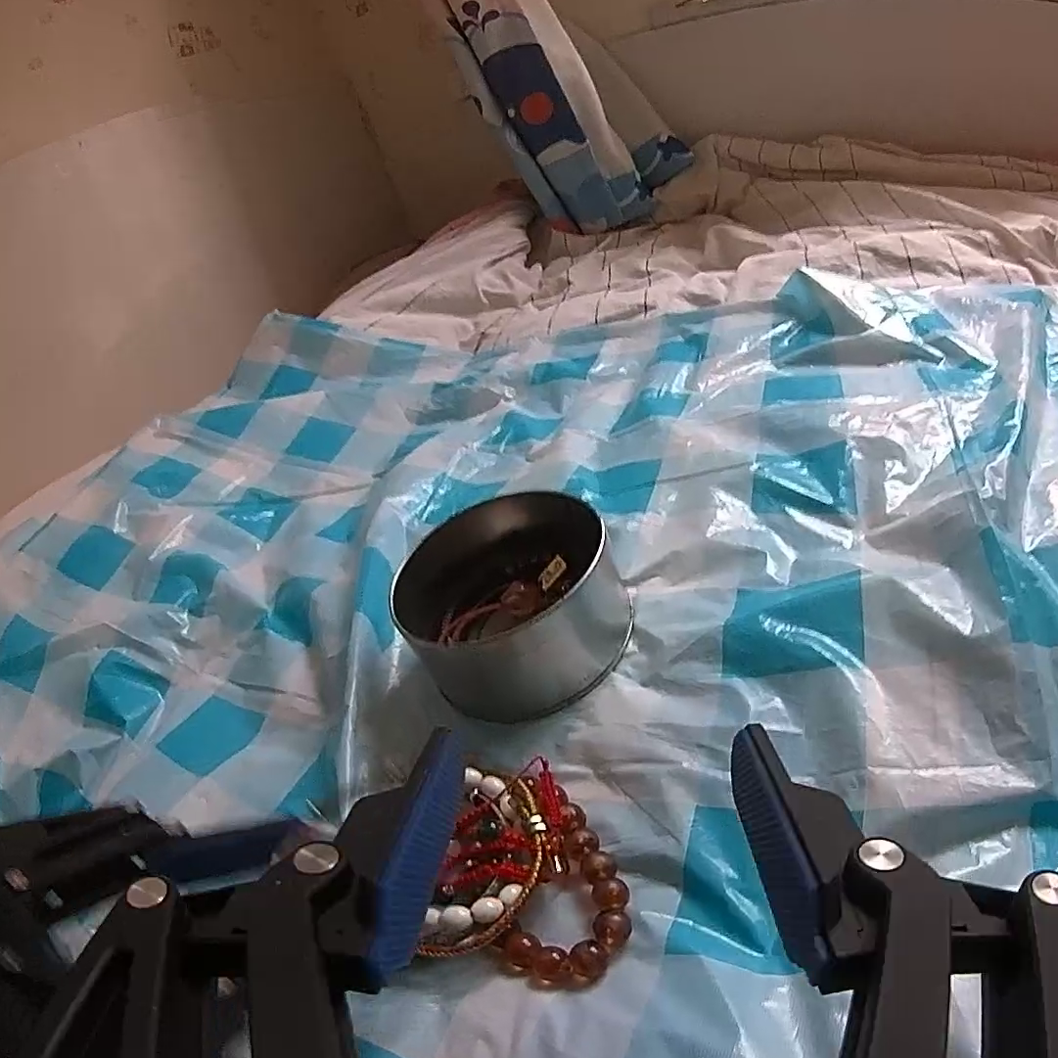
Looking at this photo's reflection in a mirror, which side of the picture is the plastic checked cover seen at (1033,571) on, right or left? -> Left
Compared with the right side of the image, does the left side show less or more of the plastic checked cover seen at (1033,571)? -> Less
